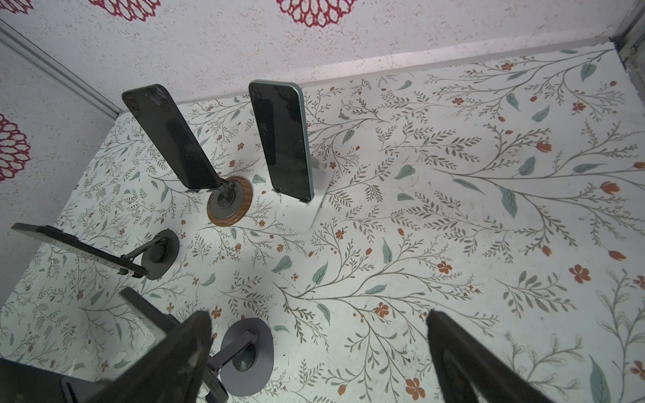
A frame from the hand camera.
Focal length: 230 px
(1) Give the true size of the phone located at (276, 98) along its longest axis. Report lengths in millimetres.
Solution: About 144 millimetres.
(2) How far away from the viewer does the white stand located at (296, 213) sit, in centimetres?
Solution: About 35.9 centimetres.
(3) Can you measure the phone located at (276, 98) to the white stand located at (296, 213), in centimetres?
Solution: About 17.1 centimetres.
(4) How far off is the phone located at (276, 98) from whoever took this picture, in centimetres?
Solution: About 24.1 centimetres.
